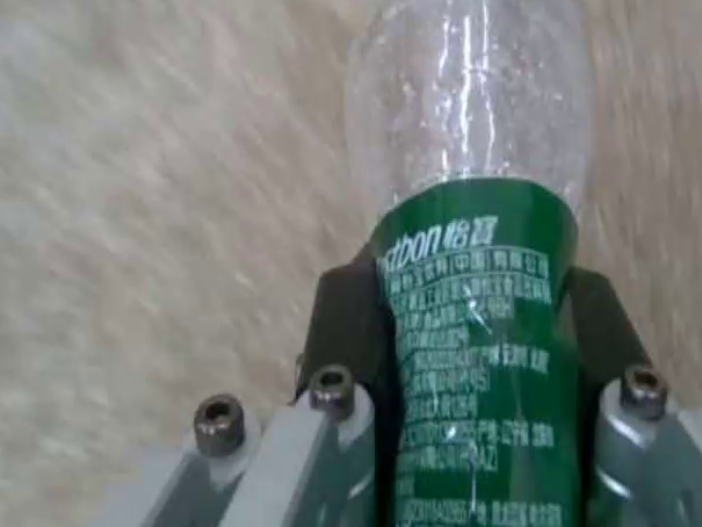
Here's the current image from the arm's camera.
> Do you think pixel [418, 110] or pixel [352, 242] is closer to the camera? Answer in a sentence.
Pixel [418, 110] is closer.
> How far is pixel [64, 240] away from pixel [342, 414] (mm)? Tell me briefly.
Roughly 150 millimeters.
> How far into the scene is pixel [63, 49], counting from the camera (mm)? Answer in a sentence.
I'd estimate 223 millimeters.
